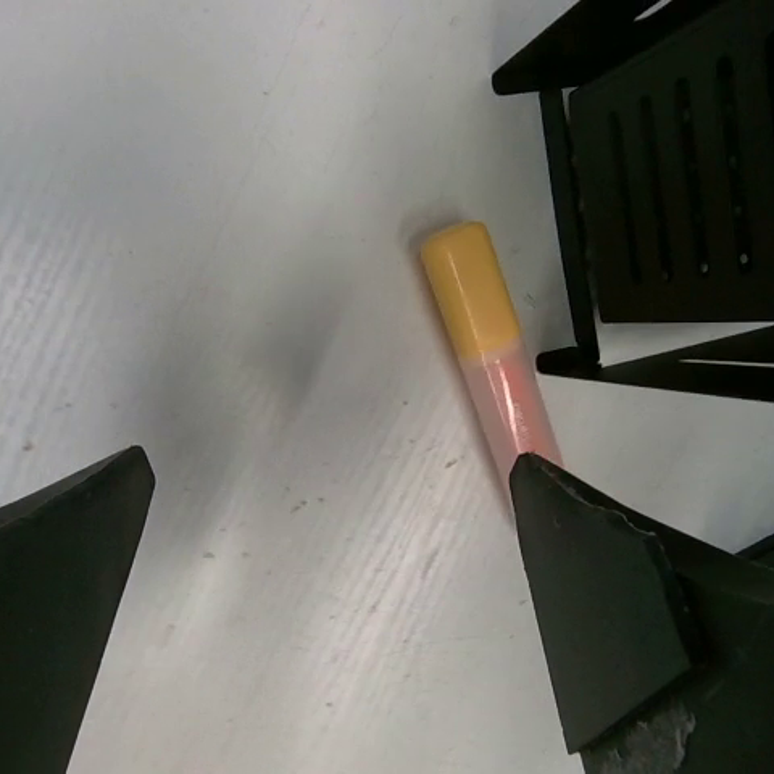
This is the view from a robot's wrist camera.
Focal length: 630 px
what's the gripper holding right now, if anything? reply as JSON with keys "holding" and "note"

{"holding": null, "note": "jaws are open with nothing between them; whether the right jaw touches anything is unclear"}

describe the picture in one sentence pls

Two dark gripper jaws are open over a scuffed white surface, with a yellow-capped, pinkish marker-like tube partly behind the right jaw and a black slotted object at the upper right.

Could you tell me how far to the left or right the marker at (484, 339) is from the fingers (inches)?

The TCP must translate sideways to align with the marker at (484, 339), by 1.9 inches right.

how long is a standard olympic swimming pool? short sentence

An Olympic swimming pool is 50 metres long.

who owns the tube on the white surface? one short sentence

I can't tell who owns it from the photo.

What advance is still needed to bring the fingertips level with the marker at (484, 339) (inches)?

The remaining forward travel before the fingers are even with the marker at (484, 339) is 2.5 inches.

